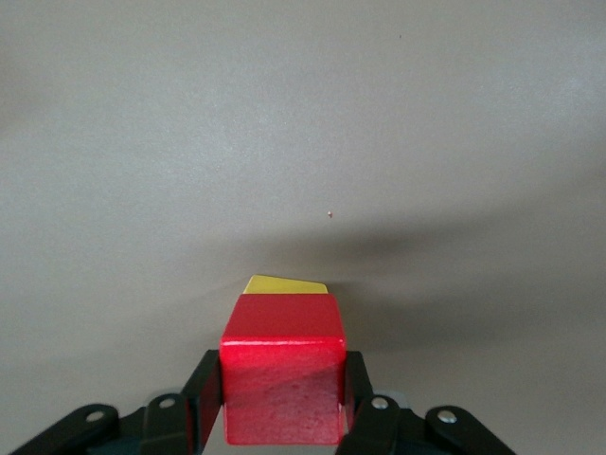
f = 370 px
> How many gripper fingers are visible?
There are two gripper fingers visible.
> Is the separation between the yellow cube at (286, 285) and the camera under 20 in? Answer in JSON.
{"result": true}
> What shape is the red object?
a block with flat sides
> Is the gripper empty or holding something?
holding something
